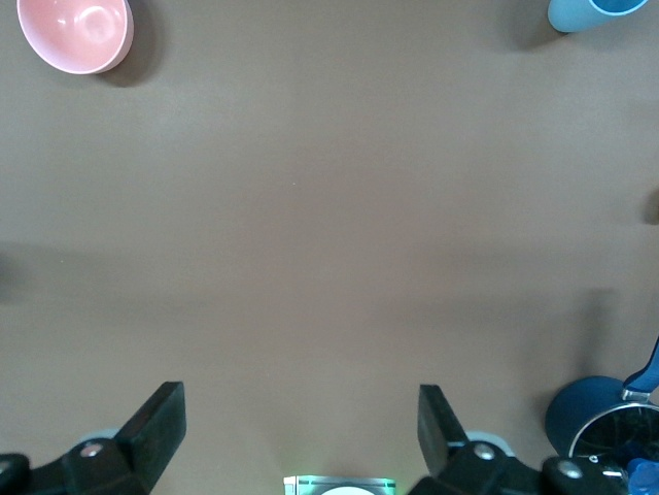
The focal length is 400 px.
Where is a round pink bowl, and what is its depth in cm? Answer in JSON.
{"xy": [83, 36], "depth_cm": 52.8}
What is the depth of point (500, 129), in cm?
55.0
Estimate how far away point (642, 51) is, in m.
0.52
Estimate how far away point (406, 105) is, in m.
0.55
